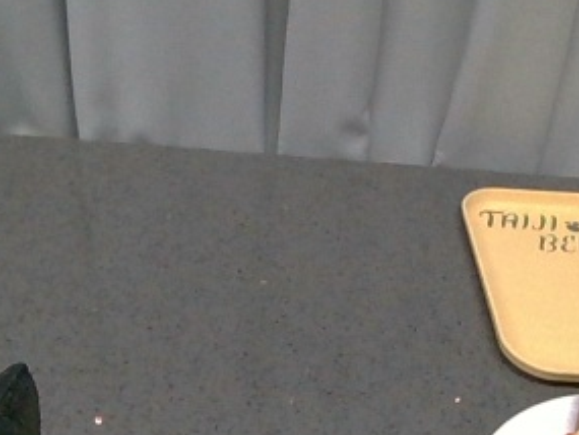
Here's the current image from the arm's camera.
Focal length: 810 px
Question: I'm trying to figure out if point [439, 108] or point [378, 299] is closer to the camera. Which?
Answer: Point [378, 299].

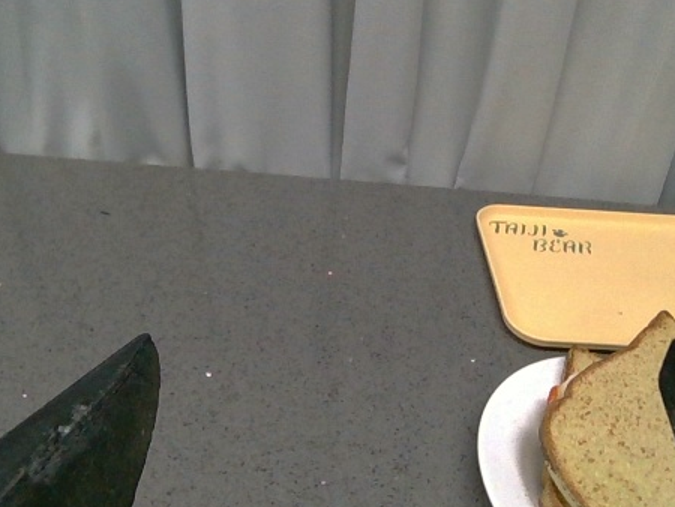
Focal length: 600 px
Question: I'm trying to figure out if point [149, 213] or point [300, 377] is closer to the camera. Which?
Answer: Point [300, 377].

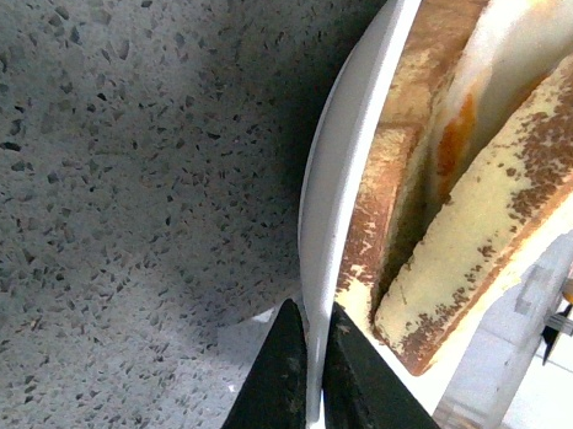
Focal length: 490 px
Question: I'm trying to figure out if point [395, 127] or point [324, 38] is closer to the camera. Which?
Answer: Point [395, 127].

